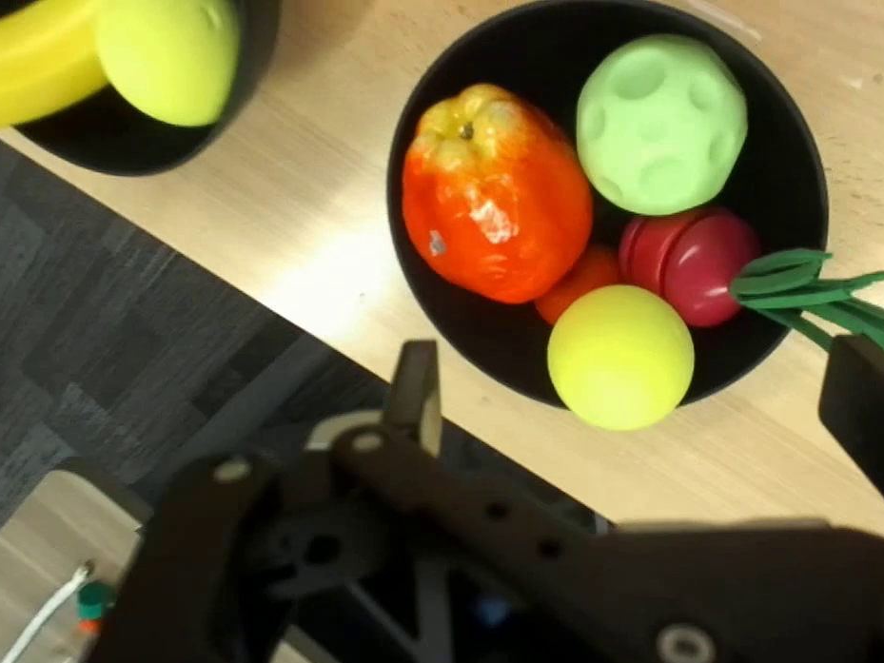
Q: To grasp the smooth lime-yellow ball at (622, 358), what opening width is needed, in inches? No need to be exact. Return JSON.
A: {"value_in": 2}
Q: Give the 3D distance separating the smooth lime-yellow ball at (622, 358) and the pale green ball at (660, 103). (Unit: inches) No need to be exact. Return JSON.
A: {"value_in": 4}
